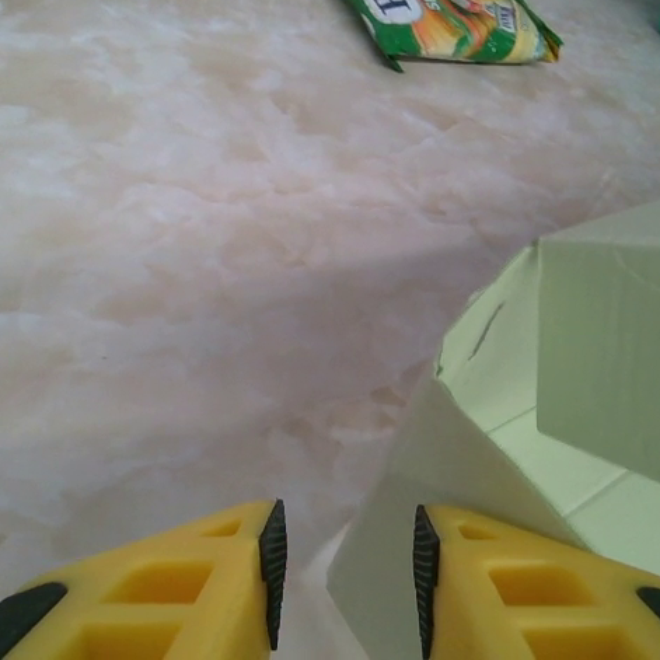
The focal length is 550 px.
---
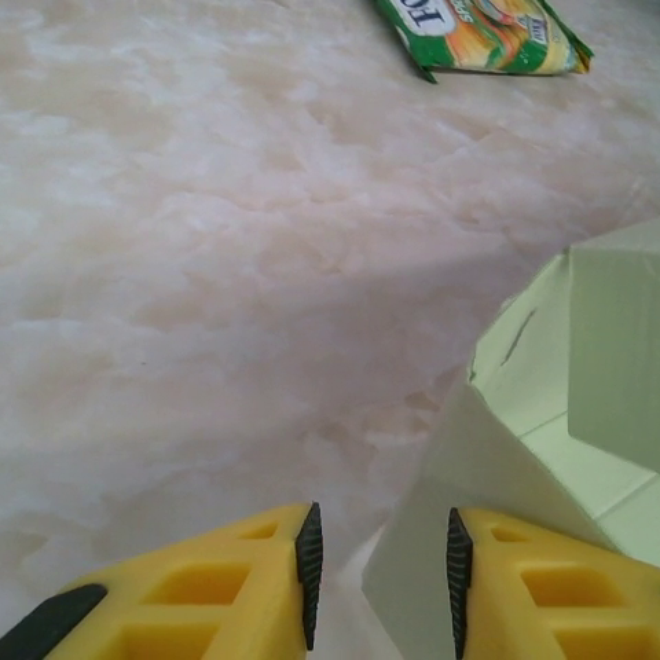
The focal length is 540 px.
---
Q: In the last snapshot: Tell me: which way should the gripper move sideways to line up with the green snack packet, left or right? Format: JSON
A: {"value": "right"}
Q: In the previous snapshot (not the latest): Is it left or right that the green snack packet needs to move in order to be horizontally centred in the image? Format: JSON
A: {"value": "left"}
